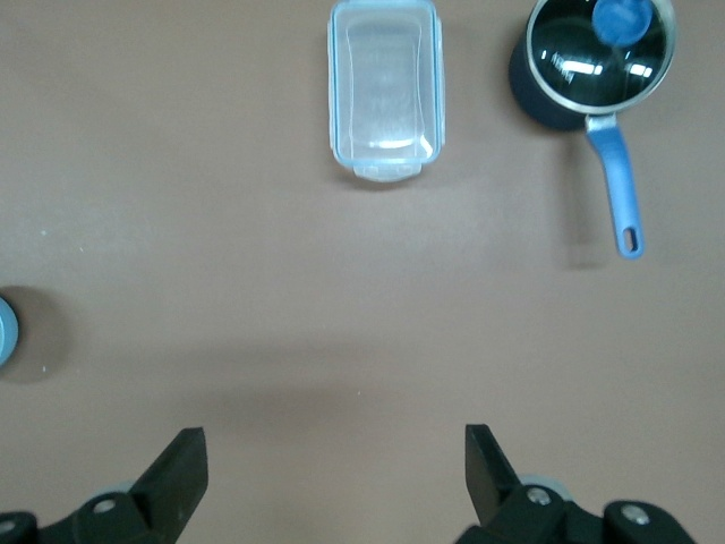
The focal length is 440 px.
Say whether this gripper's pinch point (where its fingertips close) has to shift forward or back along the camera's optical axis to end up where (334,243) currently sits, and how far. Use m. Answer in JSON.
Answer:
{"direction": "forward", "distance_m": 0.439}

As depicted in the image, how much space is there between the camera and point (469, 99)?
59.5 centimetres

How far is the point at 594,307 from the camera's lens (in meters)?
0.60

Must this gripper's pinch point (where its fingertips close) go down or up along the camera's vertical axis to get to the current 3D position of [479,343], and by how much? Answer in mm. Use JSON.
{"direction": "down", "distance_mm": 37}

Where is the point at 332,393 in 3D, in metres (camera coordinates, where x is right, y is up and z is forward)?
(-0.046, -0.167, 0.610)

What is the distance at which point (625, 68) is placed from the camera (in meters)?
0.51

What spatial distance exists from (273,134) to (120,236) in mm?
257

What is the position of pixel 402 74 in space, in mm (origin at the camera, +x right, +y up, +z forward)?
(50, 265, 580)

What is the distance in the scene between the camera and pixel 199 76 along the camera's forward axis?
60.0 cm

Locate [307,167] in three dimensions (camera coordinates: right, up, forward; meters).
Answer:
(-0.079, 0.146, 0.601)

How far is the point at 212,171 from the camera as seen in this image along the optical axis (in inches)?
23.77

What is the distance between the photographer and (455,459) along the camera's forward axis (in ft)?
1.99

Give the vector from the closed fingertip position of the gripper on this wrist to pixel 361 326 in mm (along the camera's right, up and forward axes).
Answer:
(6, -13, 441)

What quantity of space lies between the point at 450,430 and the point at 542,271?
0.25m

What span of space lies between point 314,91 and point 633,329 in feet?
1.79

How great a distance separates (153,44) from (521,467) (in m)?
0.78

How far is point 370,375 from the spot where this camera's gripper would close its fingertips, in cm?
45.1

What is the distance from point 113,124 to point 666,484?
91.4cm

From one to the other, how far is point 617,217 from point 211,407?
587mm

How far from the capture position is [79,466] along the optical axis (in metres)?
0.62

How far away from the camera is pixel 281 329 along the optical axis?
608mm

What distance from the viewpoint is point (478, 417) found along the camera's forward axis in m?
0.60
